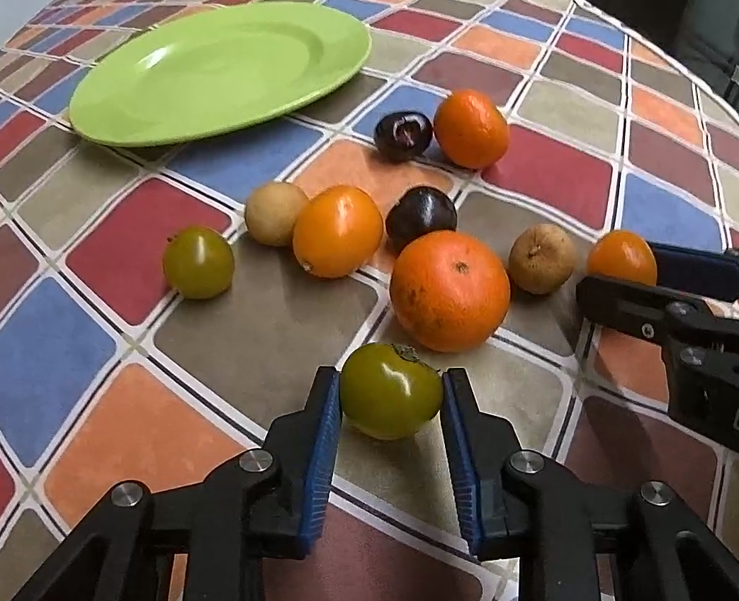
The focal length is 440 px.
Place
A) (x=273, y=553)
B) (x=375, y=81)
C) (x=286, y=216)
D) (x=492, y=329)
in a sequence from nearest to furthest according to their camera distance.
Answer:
1. (x=273, y=553)
2. (x=492, y=329)
3. (x=286, y=216)
4. (x=375, y=81)

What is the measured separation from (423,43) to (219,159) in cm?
19.9

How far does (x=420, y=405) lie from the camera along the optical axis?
0.113 metres

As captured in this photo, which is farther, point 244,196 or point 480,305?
point 244,196

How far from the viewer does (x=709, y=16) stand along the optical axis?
0.805 metres

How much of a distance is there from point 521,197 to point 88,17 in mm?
626

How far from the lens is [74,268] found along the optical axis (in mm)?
174

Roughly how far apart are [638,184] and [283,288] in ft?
0.666

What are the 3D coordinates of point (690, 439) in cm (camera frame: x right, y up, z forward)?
(12.3, -5.7, 13.0)

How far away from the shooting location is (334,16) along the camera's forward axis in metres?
0.291

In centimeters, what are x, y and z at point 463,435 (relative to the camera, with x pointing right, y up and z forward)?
(2.1, -3.1, 9.4)

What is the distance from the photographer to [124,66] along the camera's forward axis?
0.265m

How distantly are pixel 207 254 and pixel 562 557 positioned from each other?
0.475 ft

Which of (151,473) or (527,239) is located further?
(527,239)

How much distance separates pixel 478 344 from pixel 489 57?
261mm

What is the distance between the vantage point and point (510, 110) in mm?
247

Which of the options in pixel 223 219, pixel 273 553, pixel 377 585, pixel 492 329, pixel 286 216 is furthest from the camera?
pixel 223 219

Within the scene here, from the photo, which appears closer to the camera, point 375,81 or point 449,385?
point 449,385

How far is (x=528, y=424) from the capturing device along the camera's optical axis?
138 mm

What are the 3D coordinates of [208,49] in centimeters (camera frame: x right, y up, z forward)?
(-13.2, 19.8, 29.1)

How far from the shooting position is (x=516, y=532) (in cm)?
6.6

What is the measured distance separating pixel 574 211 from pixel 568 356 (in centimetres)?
8.3

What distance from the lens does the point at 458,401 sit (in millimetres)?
105
